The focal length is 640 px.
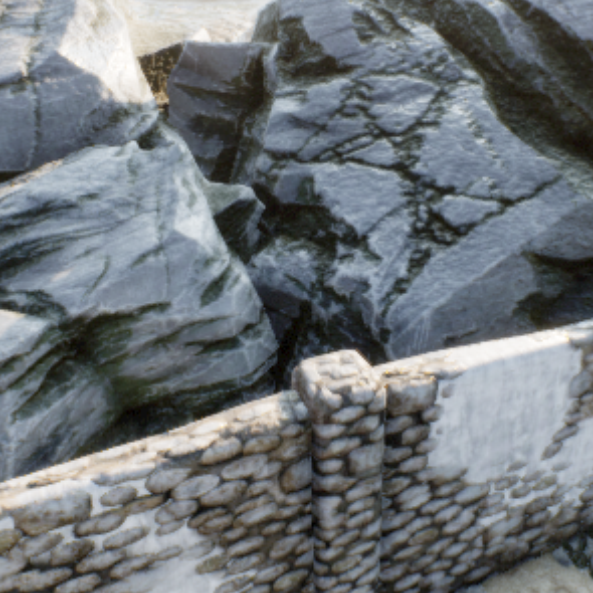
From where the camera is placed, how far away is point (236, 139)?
1667cm

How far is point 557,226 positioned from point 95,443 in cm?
738

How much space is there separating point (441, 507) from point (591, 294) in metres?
4.82

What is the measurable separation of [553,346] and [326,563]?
3166 millimetres

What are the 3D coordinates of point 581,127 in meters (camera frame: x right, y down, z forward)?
(5.22, -3.09, 11.16)

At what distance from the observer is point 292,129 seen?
1201 cm

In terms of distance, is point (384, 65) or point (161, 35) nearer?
point (384, 65)

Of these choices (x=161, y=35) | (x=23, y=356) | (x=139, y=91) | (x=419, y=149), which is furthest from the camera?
(x=161, y=35)

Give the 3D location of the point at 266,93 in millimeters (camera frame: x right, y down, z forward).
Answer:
(-737, -5013, 15163)

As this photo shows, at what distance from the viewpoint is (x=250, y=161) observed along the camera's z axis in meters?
14.9

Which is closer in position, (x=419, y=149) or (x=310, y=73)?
(x=419, y=149)

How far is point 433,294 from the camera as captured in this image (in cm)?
918

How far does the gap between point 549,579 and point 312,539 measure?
3305 mm

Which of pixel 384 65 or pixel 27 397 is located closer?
pixel 27 397

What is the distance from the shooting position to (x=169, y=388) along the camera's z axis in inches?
400

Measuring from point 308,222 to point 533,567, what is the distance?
5.92 m

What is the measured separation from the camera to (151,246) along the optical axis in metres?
9.57

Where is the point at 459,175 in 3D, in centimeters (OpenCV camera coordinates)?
(266, -200, 1019)

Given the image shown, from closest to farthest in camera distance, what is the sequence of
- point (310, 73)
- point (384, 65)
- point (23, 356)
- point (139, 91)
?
point (23, 356)
point (384, 65)
point (310, 73)
point (139, 91)

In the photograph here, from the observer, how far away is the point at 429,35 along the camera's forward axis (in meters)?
12.4

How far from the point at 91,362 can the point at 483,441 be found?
5.36m

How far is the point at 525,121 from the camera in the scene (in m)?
11.5

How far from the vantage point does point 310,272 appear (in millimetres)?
10504
